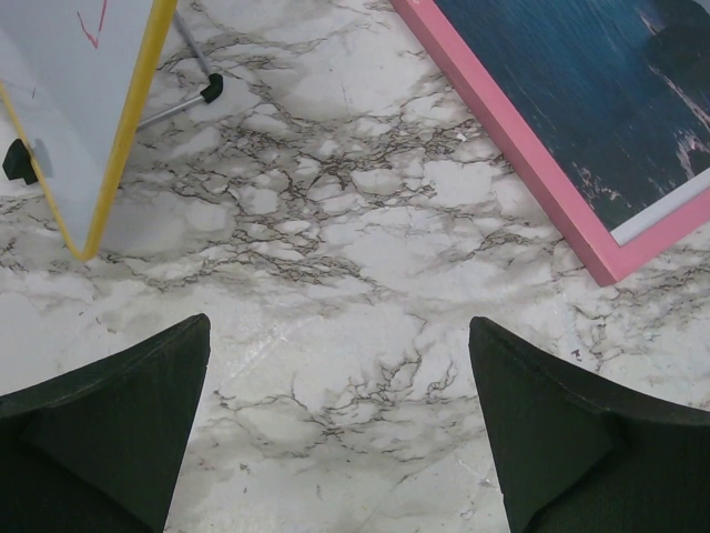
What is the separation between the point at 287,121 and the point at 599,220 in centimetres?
26.3

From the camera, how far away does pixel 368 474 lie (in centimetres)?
29.7

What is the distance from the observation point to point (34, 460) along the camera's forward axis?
69mm

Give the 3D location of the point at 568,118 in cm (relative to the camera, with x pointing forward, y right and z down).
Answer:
(36.3, 17.6, -12.9)

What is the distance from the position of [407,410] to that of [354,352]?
56 millimetres

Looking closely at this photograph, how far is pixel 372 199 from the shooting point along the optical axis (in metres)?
0.34

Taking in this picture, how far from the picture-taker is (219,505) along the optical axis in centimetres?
28.6

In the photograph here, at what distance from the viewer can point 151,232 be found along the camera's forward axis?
0.33 metres

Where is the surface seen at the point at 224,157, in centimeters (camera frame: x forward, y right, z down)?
(34.5, -10.7, -9.1)

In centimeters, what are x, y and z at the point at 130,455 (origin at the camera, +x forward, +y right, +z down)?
(9.7, -5.1, 4.1)

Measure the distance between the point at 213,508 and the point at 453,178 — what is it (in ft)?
0.98

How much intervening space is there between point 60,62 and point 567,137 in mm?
358

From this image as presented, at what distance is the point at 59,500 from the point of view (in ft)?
0.24

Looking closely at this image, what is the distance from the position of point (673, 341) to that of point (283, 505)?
31.7 cm

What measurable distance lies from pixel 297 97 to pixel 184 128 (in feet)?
0.31

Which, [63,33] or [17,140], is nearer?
[63,33]

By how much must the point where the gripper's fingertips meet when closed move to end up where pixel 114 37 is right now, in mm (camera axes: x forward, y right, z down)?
(39, -100, -122)

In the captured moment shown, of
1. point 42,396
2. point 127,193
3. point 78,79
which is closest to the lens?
point 42,396

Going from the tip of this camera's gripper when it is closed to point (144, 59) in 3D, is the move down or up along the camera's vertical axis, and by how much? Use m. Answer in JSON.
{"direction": "up", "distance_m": 0.106}

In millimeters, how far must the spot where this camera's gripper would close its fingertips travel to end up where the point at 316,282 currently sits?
179

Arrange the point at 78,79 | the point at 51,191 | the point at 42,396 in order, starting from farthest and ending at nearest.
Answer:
the point at 51,191 → the point at 78,79 → the point at 42,396

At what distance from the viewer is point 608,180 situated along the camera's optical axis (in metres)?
0.35

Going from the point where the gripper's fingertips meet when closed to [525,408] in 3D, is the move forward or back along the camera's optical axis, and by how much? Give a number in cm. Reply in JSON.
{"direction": "back", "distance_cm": 4.9}

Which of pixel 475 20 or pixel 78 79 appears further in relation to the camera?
pixel 475 20

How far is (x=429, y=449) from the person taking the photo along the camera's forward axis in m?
0.30

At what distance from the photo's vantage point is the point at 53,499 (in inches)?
2.88
